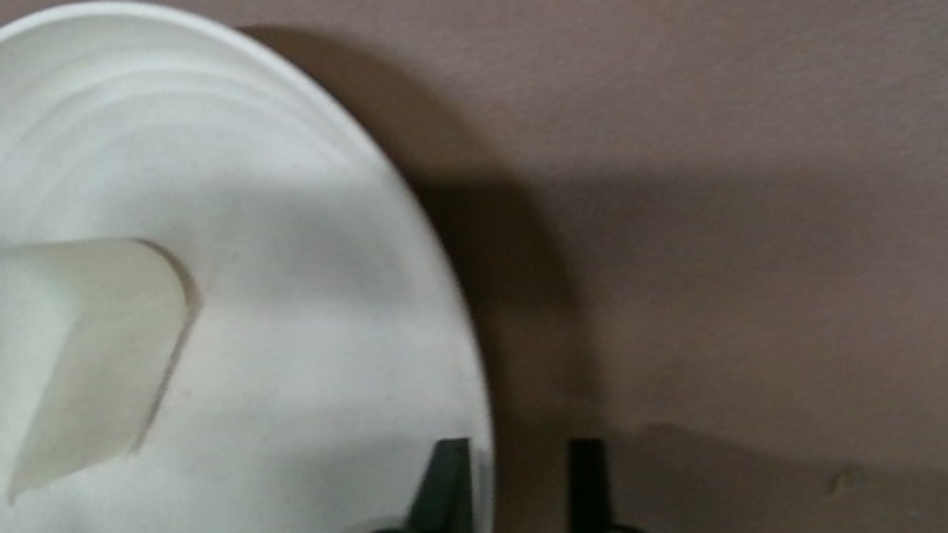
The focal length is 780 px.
Straight-line distance, gripper fingertips to the plate near (97, 117) (cm)? 14.3
